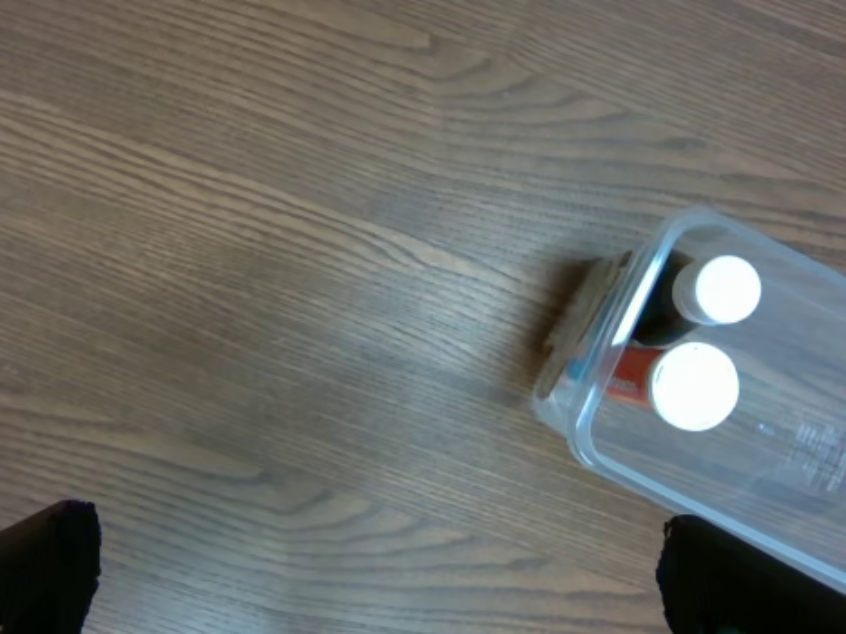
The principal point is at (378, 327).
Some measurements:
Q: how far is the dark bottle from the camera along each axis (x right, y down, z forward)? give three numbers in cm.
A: (14.4, -1.6, 25.6)
